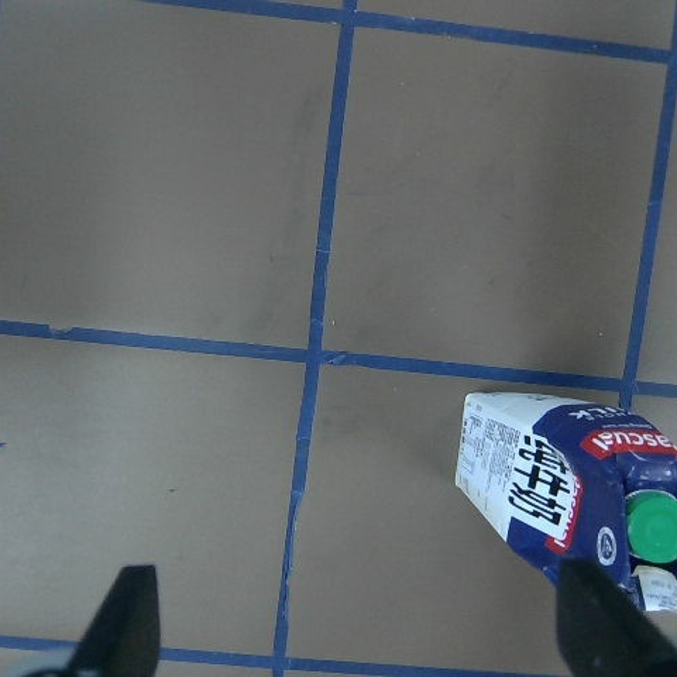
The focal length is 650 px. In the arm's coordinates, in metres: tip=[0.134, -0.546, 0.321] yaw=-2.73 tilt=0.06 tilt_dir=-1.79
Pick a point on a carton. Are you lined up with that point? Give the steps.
Carton: pixel (570, 494)
Going straight down, the gripper lands at: (308, 397)
Error right in the picture ≈ 0.133 m
Error up in the picture ≈ -0.035 m
Picture right, in the arm's axes = (cos(yaw), sin(yaw)) = (cos(-2.73), sin(-2.73)) = (-0.916, -0.400)
Picture up, in the arm's axes = (-sin(yaw), cos(yaw)) = (0.400, -0.916)
Move = error right · picture right + error up · picture up = 0.133 · (-0.916, -0.400) + (-0.035) · (0.400, -0.916) = (-0.136, -0.021) m
Target = tip + move = (0.134, -0.546) + (-0.136, -0.021) = (-0.002, -0.567) m
Length of the move = √((-0.136)² + (-0.021)²) = 0.138 m
Lined up (within 0.02 m)? 0.138 ≥ 0.02, so no
